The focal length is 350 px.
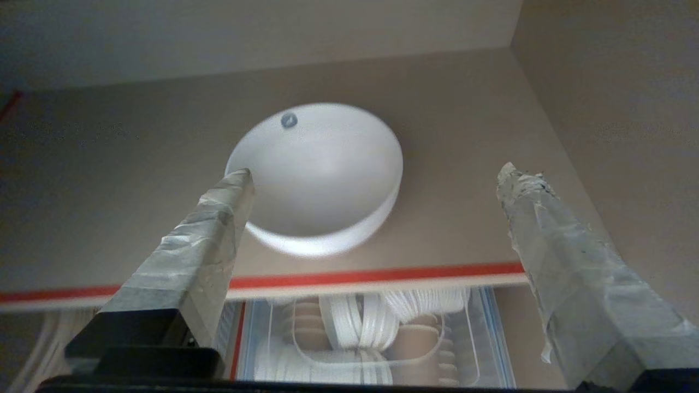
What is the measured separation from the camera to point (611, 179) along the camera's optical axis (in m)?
0.227

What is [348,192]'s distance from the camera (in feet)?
0.935

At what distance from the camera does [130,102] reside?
0.399m

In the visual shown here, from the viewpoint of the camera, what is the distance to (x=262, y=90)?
395 millimetres

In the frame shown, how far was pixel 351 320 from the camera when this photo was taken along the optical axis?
437 millimetres

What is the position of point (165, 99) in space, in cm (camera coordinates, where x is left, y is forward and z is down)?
(21.2, 40.0, -11.6)

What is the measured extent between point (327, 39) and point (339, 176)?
0.189m

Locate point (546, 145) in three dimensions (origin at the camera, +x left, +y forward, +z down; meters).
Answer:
(-0.171, 0.302, -0.047)

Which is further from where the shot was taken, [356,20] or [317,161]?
[356,20]

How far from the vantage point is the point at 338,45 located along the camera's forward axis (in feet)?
1.310

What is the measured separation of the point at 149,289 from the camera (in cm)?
7.8

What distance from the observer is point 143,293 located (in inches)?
3.02

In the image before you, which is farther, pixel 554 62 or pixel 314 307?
pixel 314 307

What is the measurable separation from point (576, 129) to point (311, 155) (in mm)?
209

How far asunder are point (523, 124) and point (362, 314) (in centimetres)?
28.4

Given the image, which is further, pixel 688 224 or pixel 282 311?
pixel 282 311

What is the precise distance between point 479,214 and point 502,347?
8.16 inches
